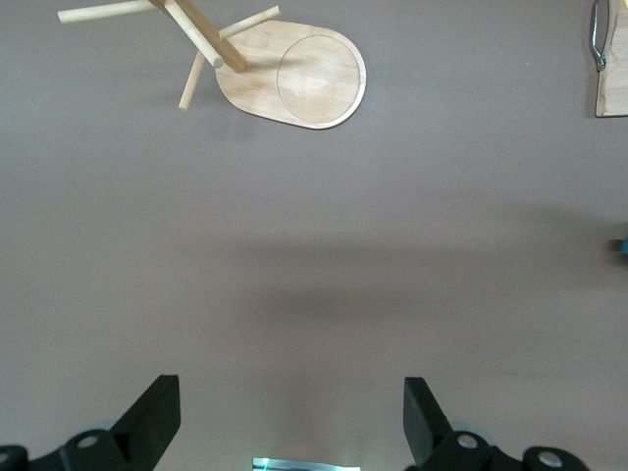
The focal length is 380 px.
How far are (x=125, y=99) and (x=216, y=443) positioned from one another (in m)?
0.605

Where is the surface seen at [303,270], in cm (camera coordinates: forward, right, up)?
(60.8, -2.1, -4.9)

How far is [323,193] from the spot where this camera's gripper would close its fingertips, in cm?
43.7

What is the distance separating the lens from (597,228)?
56.0 cm

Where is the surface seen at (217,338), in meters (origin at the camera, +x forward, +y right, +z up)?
(0.644, -0.169, -0.167)

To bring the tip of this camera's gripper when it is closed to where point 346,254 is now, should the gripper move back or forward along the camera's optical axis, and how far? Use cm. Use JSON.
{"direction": "forward", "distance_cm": 43.3}

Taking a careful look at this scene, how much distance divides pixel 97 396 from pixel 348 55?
72.1 centimetres

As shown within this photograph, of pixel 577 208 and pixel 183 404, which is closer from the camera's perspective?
pixel 577 208

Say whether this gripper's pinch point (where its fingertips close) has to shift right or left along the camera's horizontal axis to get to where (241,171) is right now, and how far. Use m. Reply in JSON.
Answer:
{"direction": "left", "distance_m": 0.105}

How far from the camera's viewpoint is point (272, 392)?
0.658m

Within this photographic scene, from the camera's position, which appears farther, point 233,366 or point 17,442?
point 17,442

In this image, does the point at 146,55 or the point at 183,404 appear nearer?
the point at 146,55

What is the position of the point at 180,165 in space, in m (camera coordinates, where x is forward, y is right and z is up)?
(0.587, -0.212, 0.115)

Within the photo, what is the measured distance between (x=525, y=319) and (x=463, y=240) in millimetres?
164

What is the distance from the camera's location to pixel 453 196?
56.7 centimetres

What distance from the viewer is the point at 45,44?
0.563 meters

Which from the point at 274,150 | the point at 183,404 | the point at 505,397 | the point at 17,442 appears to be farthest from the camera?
the point at 17,442

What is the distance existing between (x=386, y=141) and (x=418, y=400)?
47.7 cm

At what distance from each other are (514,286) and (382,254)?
0.211 meters

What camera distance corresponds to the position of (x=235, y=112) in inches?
22.24

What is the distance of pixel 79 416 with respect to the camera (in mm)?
699

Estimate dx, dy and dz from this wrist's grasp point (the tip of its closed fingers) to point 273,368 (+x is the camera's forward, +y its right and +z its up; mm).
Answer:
(484, -64, -157)

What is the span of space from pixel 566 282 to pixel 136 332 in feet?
2.314

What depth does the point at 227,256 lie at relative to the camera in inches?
24.10

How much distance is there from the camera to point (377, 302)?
2.001ft

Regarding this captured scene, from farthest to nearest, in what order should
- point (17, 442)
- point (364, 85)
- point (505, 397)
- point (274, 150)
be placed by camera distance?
point (17, 442), point (505, 397), point (274, 150), point (364, 85)

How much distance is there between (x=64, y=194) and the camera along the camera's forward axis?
61.1 cm
